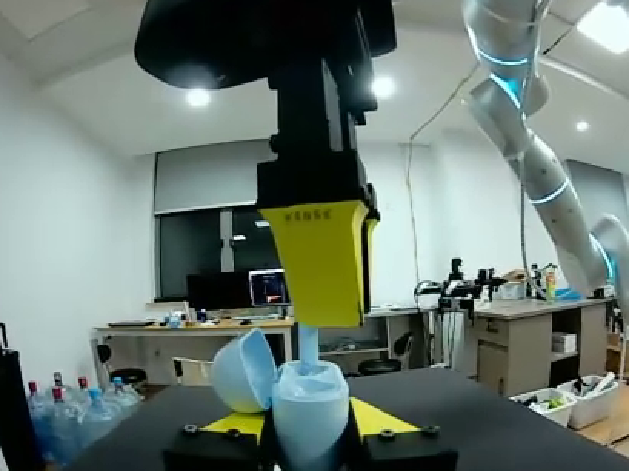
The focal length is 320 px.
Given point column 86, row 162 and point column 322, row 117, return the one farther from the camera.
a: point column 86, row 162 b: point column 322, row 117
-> a
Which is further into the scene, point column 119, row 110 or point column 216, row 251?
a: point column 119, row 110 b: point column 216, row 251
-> b
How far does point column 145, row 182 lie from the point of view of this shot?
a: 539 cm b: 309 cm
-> b
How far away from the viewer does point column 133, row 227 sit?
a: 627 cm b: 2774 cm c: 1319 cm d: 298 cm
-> d
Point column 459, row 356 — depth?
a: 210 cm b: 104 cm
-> a
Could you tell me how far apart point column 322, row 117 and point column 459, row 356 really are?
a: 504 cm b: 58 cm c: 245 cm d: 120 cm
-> c
